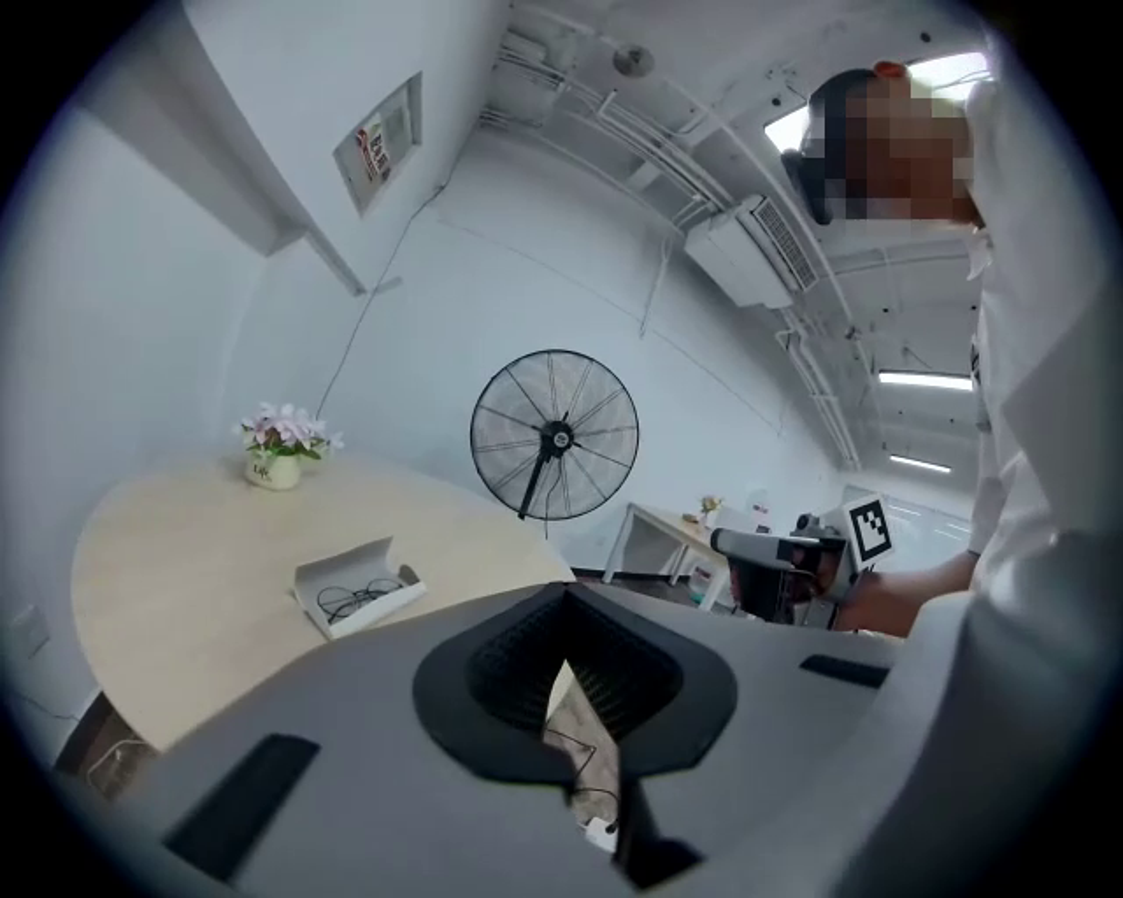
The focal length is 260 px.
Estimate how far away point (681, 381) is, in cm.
219.1
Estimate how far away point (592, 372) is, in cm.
117.1
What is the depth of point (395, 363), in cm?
139.6
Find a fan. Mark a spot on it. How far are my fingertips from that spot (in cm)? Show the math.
Where the fingertips would meet: pixel (579, 572), depth: about 11.0 cm
Fan: pixel (555, 425), depth: about 121.1 cm
Ahead = object depth - fingertip depth = 121.1 - 11.0 = 110.1 cm
Right of the fingertips: about -3.5 cm
Down from the fingertips: about -16.9 cm
Total distance = sqrt(ahead^2 + right^2 + down^2) = sqrt(110.1^2 + (-3.5)^2 + (-16.9)^2) = 111.4 cm
